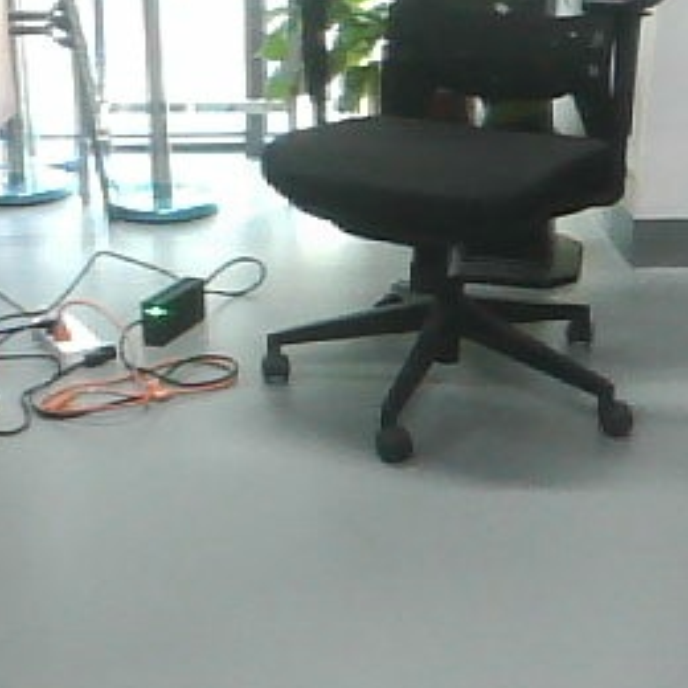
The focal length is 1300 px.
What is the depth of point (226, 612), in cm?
177.6
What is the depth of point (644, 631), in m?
1.691
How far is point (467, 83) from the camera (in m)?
2.335
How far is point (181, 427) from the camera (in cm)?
231.9
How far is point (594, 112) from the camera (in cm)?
221.1
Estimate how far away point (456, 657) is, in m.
1.654
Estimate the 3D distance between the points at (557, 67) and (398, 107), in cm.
31.0
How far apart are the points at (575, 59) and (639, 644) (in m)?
1.078
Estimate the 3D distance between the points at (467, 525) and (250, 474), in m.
0.377
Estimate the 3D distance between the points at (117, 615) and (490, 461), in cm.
68.2
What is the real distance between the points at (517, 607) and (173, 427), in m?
0.793
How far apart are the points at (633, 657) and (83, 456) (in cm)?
98.9
